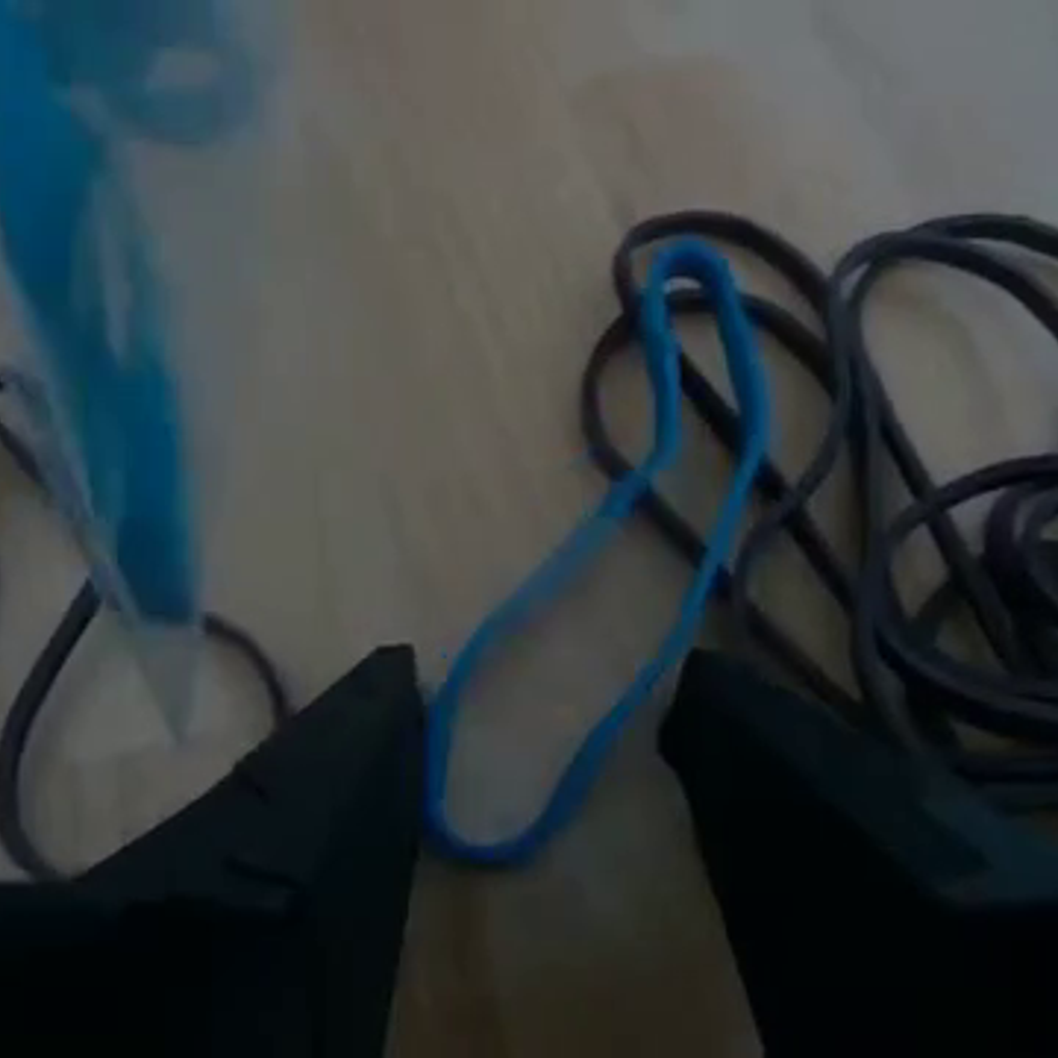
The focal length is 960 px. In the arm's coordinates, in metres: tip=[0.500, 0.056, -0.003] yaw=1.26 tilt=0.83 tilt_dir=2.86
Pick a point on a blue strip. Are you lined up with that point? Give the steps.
Blue strip: pixel (686, 263)
Spot straight below the gripper: (547, 697)
Offset right in the image ≈ 0.021 m
Offset up in the image ≈ 0.056 m
Image right, in the arm's axes = (cos(yaw), sin(yaw)) = (cos(1.26), sin(1.26)) = (0.306, 0.952)
Image up, in the arm's axes = (-sin(yaw), cos(yaw)) = (-0.952, 0.306)
Move = offset right · image right + offset up · image up = 0.021 · (0.306, 0.952) + 0.056 · (-0.952, 0.306) = (-0.047, 0.037) m
Target = tip + move = (0.500, 0.056) + (-0.047, 0.037) = (0.453, 0.093) m
Length of the move = √((-0.047)² + 0.037²) = 0.060 m
Lined up (within 0.02 m)? 0.060 ≥ 0.02, so no
